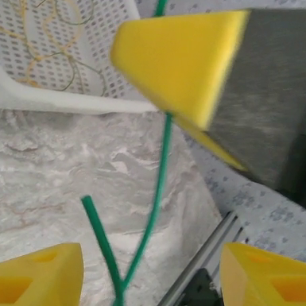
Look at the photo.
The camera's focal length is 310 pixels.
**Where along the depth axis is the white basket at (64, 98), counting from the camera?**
The camera sees the white basket at (64, 98) at a depth of 0.306 meters.

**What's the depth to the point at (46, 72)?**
Seen from the camera, the point at (46, 72) lies at a depth of 0.434 meters.

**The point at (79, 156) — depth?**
The distance from the camera to the point at (79, 156) is 0.437 meters.

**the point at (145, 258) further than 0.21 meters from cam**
yes

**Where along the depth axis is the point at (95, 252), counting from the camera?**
The point at (95, 252) appears at a camera distance of 0.403 meters.

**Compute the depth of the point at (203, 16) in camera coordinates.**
The point at (203, 16) is at a depth of 0.086 meters.

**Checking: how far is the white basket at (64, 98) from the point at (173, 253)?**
The distance of the white basket at (64, 98) from the point at (173, 253) is about 0.328 meters.

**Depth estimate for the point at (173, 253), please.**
In this image, the depth of the point at (173, 253) is roughly 0.519 meters.

